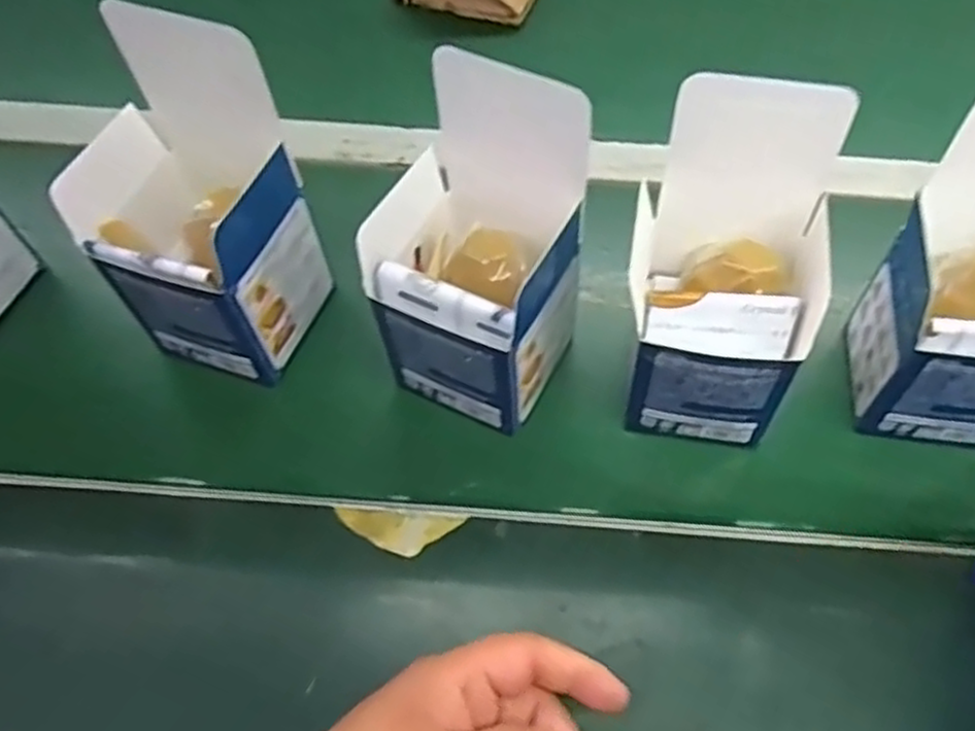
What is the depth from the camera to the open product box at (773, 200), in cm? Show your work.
Edges: (764, 77), (710, 442)
Real span across the view ≈ 19.1 cm
Span in pixels = √((764 - 710)² + (442 - 77)²) = 369 px
Focal length ≈ 770 px
Distance = focal length · real span / span in pixels = 770 · 19.1 / 369 = 39.9 cm
